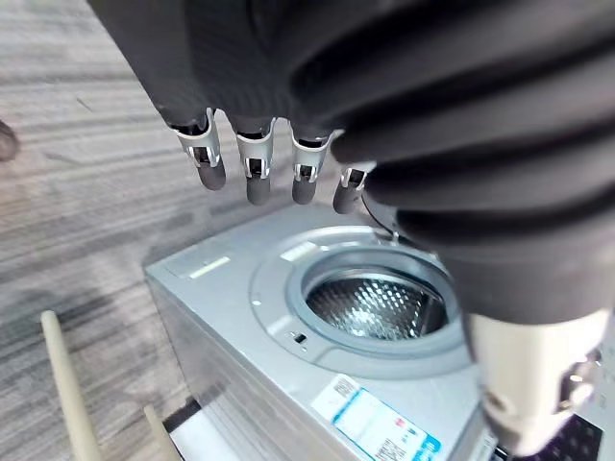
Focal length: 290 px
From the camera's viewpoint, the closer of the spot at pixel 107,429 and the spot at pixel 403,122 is the spot at pixel 403,122.
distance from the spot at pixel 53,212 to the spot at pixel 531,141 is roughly 68.2 cm
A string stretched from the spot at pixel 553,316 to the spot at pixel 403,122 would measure 5.9 cm.
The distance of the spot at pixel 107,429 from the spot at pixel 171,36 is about 94.5 cm.
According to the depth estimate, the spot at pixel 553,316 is 6.9 cm from the camera.
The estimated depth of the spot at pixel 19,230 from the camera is 48.8 cm.
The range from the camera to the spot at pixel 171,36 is 6.1 cm.
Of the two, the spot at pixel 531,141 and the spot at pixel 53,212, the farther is the spot at pixel 53,212.
